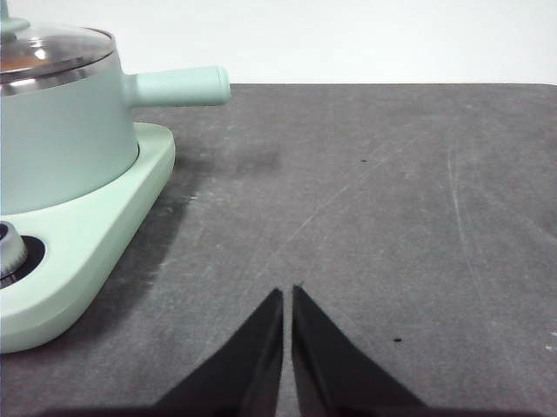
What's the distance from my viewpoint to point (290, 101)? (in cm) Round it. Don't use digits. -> sixty-two centimetres
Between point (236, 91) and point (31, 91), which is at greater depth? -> point (236, 91)
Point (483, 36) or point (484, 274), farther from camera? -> point (483, 36)
